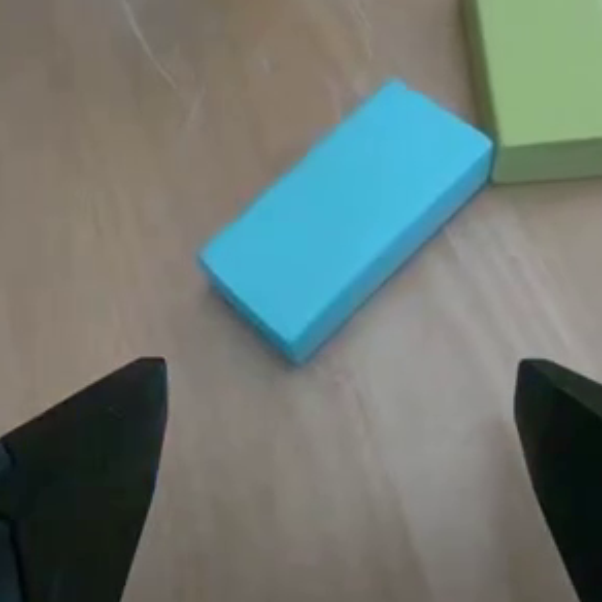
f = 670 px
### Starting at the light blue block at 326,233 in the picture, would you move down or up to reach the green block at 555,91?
up

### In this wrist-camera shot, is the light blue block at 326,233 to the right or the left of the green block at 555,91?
left

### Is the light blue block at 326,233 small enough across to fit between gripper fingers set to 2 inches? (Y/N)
Y.

